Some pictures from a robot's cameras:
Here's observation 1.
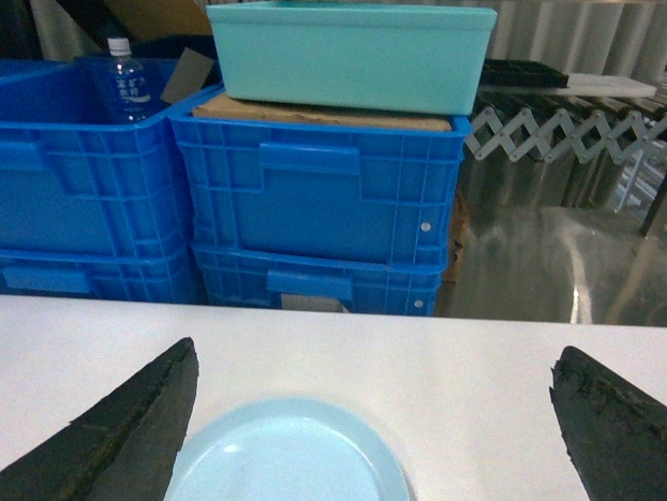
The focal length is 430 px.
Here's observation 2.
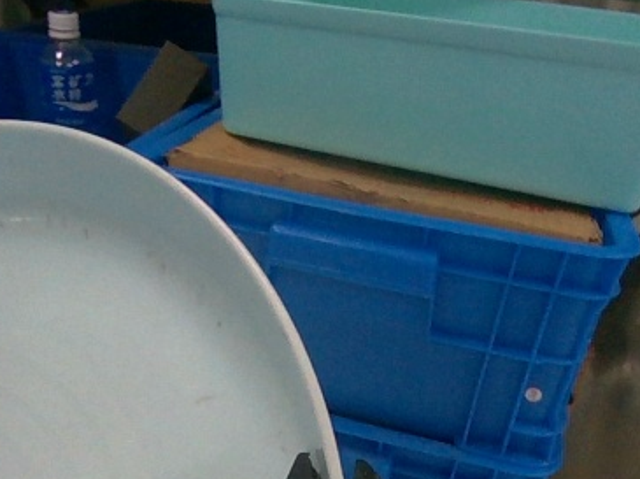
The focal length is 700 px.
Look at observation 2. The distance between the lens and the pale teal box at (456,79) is 47.3 cm.
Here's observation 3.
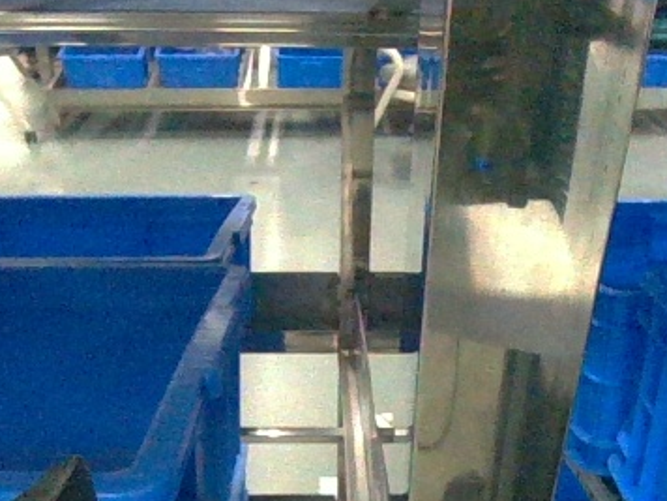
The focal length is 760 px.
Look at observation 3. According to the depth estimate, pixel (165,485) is 29.9 cm from the camera.
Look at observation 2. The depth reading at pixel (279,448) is 10.4 cm.
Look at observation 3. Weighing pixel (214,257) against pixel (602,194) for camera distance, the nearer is pixel (602,194).
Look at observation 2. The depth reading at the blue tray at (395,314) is 45.4 cm.
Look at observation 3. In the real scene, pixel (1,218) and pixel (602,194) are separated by 95.4 cm, point to point.
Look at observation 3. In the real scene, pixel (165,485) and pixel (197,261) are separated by 35.0 cm, point to point.
